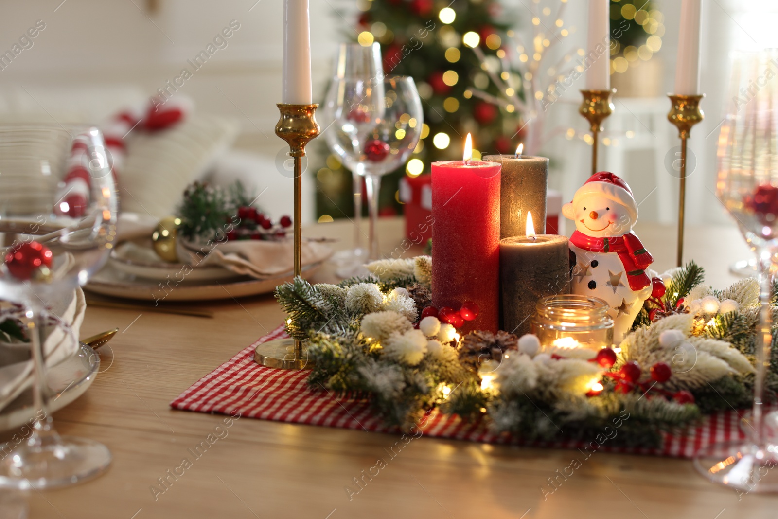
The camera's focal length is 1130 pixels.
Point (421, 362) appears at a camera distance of 79.7 centimetres.
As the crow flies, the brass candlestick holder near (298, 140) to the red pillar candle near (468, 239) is 15.6 centimetres.
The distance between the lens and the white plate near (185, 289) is 105.5 centimetres.
